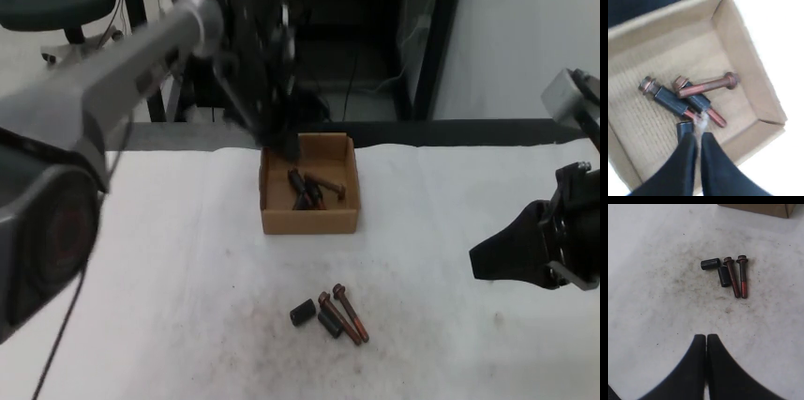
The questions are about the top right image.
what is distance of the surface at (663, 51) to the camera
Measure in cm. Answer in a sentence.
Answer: The camera sees the surface at (663, 51) at a depth of 20.3 centimetres.
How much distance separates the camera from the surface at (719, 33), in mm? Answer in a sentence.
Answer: In this image, the depth of the surface at (719, 33) is roughly 220 millimetres.
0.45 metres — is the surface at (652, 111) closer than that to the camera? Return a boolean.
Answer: true
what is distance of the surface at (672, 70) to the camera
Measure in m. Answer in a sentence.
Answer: The range from the camera to the surface at (672, 70) is 0.207 metres.
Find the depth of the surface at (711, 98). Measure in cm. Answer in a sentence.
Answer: From the lens, the surface at (711, 98) is about 22.1 centimetres away.
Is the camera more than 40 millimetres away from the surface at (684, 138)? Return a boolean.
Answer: true
